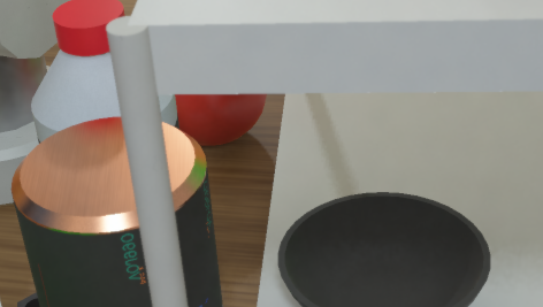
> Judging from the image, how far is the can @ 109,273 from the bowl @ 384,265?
approx. 14.6 cm
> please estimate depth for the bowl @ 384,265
approx. 47.7 cm
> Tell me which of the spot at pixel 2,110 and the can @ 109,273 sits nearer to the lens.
the can @ 109,273
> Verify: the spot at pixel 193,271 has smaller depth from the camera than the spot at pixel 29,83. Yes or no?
yes
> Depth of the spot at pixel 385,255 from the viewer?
approx. 48.0 cm
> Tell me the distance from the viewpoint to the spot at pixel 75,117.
approx. 44.7 cm
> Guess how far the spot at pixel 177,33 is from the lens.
approx. 22.5 cm
